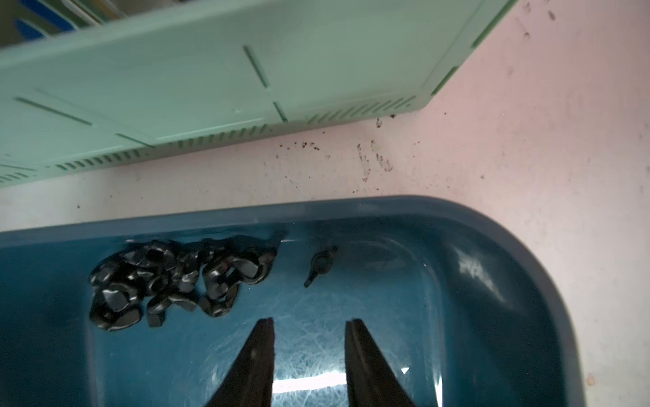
How far does point x=501, y=87 lie from the point of view of this shot (centimetres)?

13.4

How far is point x=139, y=105 to point x=501, y=87 (centimetres)?

19.0

Can you measure point x=77, y=388 to point x=531, y=92 (centimetres)?

32.1

is point x=77, y=388 nearer to camera compared to point x=200, y=49

Nope.

